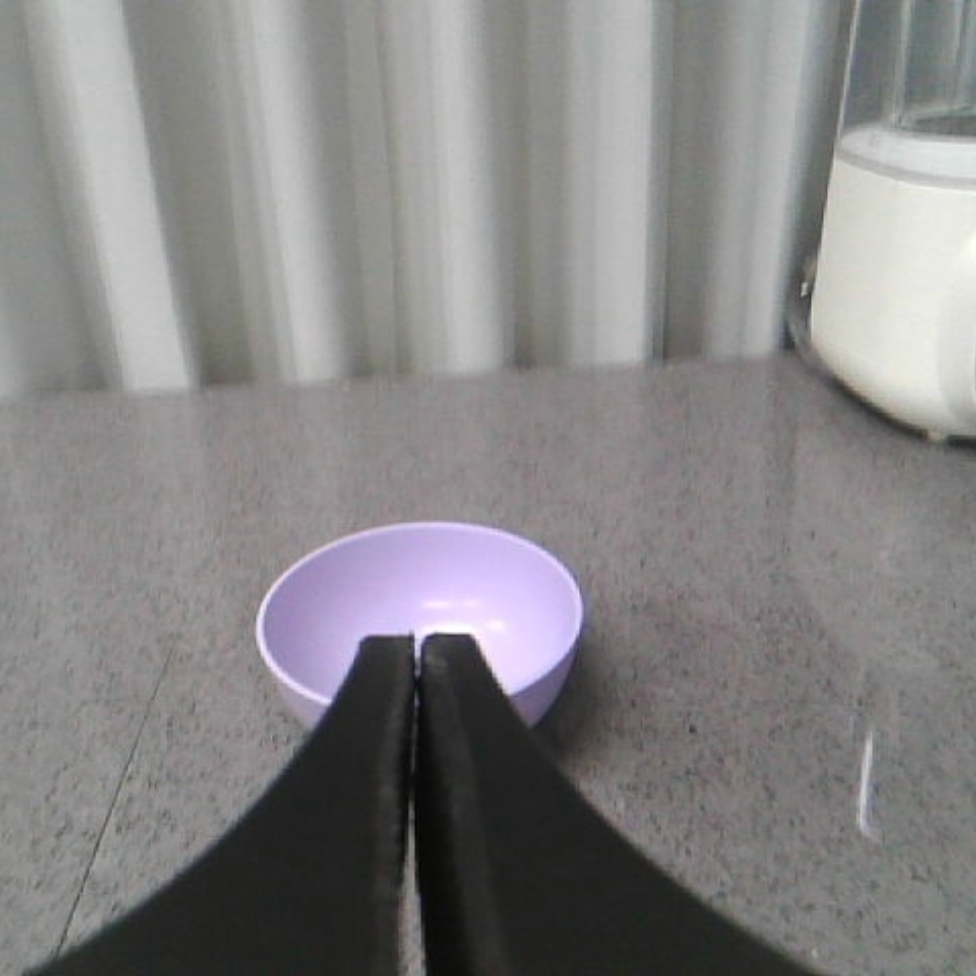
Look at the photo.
(1) How far does the TCP still need to travel forward to reach the level of the bowl? Tell me briefly.
Solution: About 31.6 centimetres along the axis.
